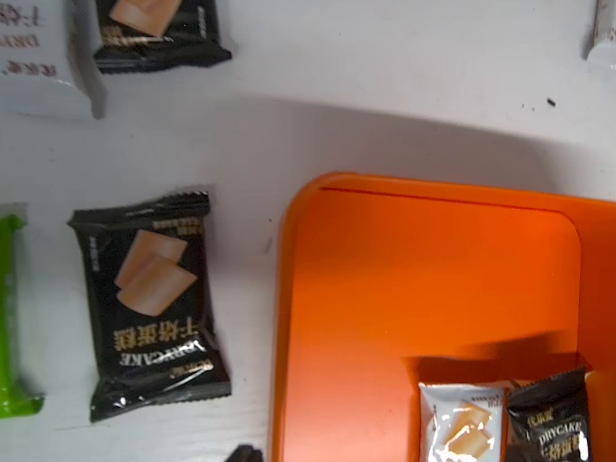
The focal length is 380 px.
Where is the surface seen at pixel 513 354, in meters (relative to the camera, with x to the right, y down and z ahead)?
(0.121, 0.069, 0.203)

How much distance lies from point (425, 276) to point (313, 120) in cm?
9.6

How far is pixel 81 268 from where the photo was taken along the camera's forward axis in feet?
0.61

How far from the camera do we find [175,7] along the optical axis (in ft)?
0.58

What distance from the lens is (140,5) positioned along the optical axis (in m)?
0.17

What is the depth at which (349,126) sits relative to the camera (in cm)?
19.9

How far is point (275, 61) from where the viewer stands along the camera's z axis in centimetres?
19.6

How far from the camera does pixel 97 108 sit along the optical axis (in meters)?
0.19

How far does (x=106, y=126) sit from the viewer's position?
18.8 centimetres

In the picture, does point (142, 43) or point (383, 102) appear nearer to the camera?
point (142, 43)

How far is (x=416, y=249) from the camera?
0.653ft

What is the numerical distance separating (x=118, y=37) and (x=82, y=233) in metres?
0.07

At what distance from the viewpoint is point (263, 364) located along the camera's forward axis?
19.2 centimetres

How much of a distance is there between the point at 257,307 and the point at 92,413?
0.07 m

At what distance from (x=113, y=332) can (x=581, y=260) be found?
0.822 ft

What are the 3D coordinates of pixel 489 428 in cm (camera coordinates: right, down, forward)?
(9.6, 9.9, 18.4)

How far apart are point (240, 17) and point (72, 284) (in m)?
0.14

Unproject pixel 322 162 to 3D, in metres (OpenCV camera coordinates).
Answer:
(0.009, -0.033, 0.197)

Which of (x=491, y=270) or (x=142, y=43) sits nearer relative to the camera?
(x=142, y=43)

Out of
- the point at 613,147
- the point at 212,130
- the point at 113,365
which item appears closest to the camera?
the point at 113,365

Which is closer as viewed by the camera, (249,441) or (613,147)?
(249,441)

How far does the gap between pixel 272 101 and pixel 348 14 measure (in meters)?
0.06

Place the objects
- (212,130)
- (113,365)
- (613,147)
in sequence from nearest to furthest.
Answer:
(113,365) < (212,130) < (613,147)
